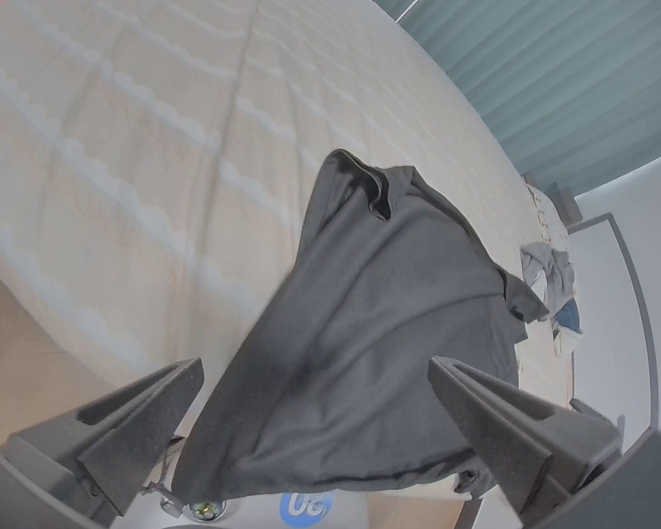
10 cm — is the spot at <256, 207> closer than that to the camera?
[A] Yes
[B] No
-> B
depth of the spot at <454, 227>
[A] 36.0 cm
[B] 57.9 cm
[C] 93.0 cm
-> A
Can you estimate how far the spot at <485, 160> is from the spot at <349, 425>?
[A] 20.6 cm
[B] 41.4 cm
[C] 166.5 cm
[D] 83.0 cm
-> D
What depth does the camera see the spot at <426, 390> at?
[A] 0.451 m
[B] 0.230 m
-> B
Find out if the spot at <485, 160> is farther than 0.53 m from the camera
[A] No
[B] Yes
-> B
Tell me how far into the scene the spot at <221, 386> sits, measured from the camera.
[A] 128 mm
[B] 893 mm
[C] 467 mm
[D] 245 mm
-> A
